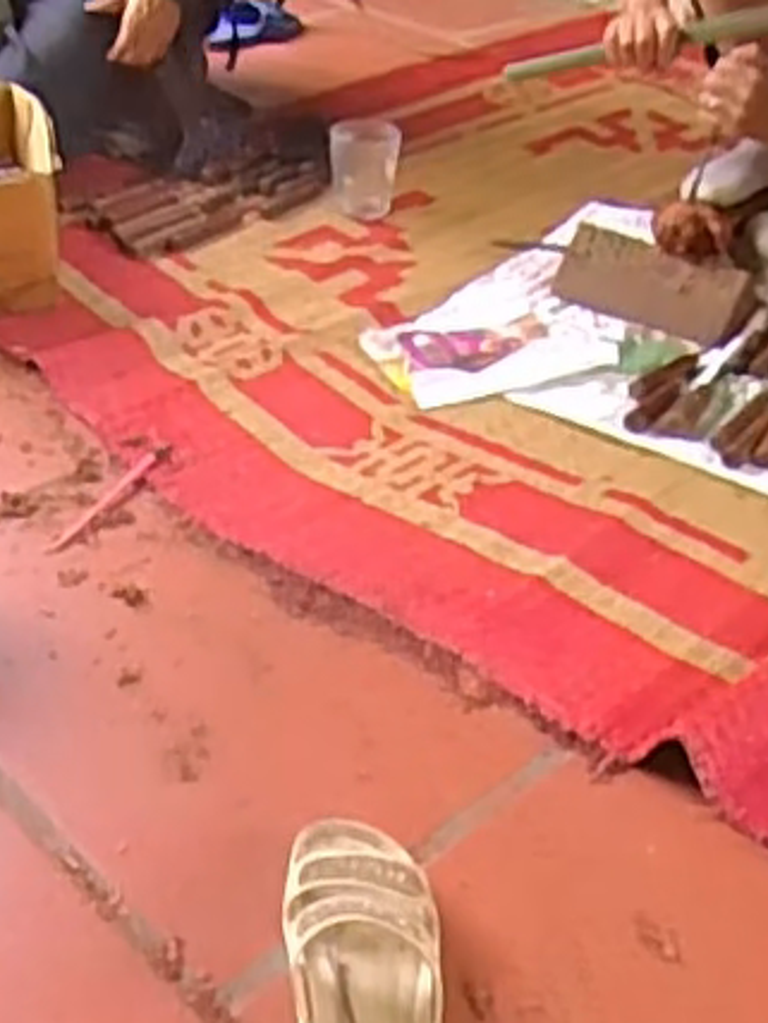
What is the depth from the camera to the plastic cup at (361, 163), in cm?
171.9
